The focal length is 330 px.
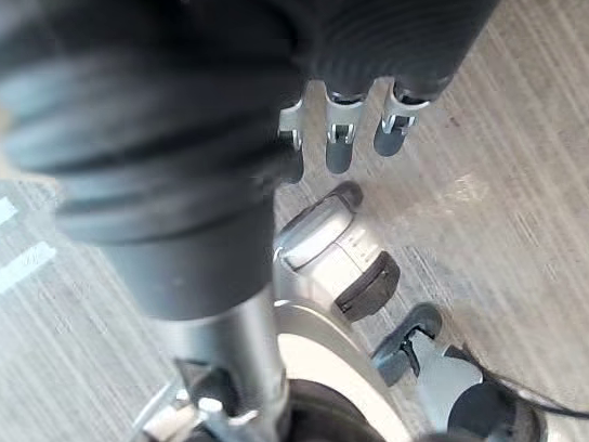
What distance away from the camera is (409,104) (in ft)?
0.481

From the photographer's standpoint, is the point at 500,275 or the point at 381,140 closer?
the point at 381,140

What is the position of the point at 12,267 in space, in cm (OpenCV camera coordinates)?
(-59.8, 9.8, 67.7)

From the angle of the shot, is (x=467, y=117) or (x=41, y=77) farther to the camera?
(x=467, y=117)

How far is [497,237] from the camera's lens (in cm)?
58.0

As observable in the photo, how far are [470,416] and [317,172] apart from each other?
16.62 inches

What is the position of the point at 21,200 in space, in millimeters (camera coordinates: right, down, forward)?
(-563, -41, 667)

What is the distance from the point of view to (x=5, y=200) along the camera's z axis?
2.204 ft

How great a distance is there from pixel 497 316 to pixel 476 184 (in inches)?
9.43

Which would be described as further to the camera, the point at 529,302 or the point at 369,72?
the point at 529,302

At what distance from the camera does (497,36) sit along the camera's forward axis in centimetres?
57.1

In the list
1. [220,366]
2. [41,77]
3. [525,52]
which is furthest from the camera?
[525,52]

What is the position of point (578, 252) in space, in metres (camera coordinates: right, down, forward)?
(0.489, 0.056, 0.569)

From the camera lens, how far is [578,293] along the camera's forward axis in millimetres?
572

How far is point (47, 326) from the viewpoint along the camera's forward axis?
2.209 ft

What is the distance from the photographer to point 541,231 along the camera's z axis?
0.573m

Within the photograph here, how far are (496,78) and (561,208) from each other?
0.246 meters

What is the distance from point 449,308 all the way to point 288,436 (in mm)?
594

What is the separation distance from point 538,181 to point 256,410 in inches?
26.14

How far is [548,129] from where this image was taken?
567 mm

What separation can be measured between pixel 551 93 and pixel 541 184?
15.0 cm

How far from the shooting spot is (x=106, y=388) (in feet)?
2.180

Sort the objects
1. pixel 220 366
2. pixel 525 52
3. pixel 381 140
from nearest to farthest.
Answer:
pixel 220 366, pixel 381 140, pixel 525 52
